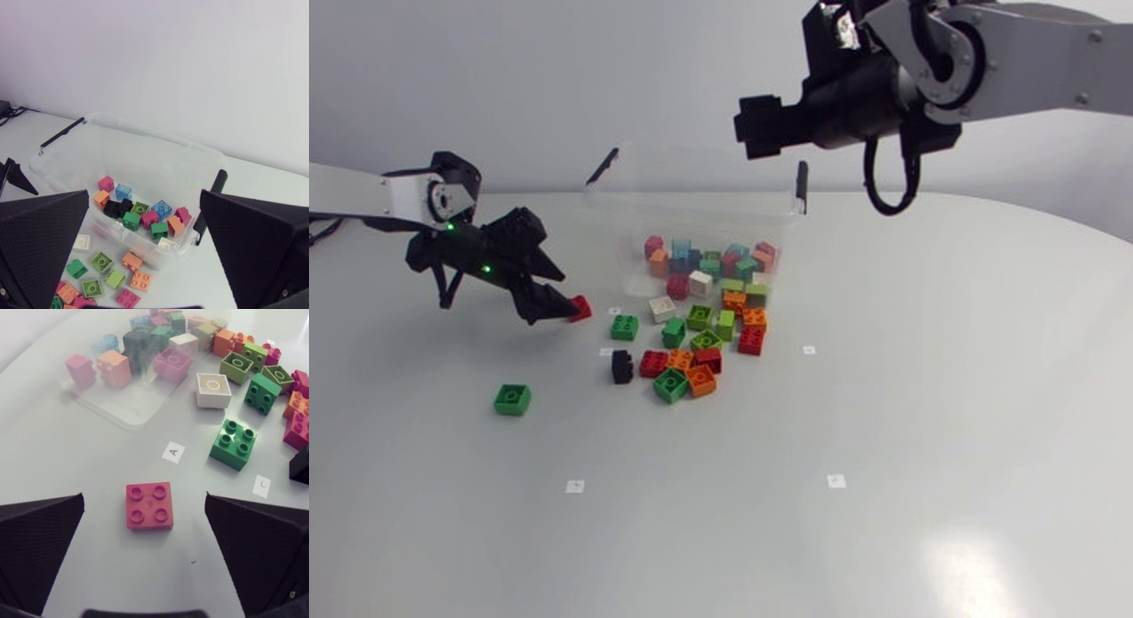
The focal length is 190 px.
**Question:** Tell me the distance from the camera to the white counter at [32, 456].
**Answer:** About 17.6cm

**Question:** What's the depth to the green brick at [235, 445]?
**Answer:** About 14.8cm

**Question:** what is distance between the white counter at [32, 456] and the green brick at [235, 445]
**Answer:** About 19.7cm

